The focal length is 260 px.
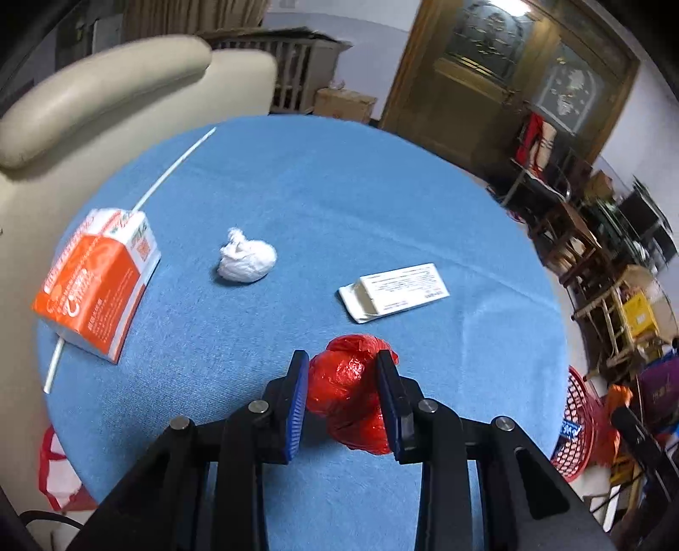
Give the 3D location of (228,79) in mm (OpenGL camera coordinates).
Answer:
(-298, 570, -482)

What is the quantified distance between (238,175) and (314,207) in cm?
13.4

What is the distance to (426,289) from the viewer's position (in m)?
0.266

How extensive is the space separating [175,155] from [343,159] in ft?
1.026

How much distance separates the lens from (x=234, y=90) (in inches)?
20.94

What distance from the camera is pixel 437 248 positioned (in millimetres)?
342

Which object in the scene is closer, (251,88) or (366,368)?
(366,368)

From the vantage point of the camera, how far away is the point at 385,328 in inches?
9.85

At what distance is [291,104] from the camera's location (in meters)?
1.652

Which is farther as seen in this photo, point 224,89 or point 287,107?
point 287,107

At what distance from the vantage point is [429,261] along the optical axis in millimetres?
321

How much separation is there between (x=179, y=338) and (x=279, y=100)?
7.017 feet

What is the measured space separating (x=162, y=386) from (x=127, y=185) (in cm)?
33.5

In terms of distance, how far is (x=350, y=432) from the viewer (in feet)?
0.363

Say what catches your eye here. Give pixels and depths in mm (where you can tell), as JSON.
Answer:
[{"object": "flat white box", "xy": [395, 290], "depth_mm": 251}, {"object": "blue tablecloth", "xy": [340, 191], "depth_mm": 368}, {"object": "thin white straw", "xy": [168, 171], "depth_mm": 321}, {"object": "orange-and-white carton", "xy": [98, 288]}, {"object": "white paper wad", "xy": [246, 261], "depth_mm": 228}, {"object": "crumpled red plastic ball", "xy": [352, 399], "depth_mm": 110}]

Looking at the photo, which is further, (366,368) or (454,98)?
(454,98)

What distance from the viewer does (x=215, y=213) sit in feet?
0.945

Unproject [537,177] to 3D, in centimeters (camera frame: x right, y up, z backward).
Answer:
(174.5, 98.6, -162.3)
